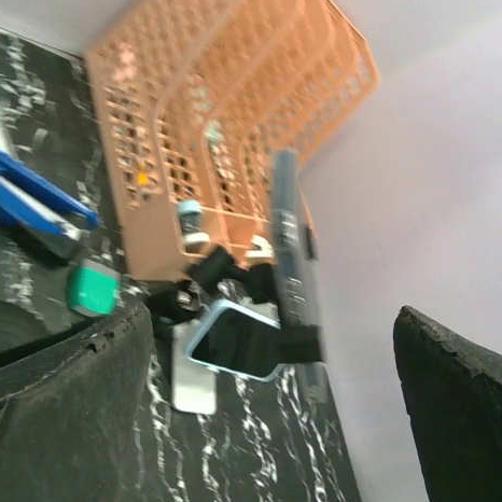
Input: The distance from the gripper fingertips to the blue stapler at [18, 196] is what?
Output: Roughly 37.9 cm.
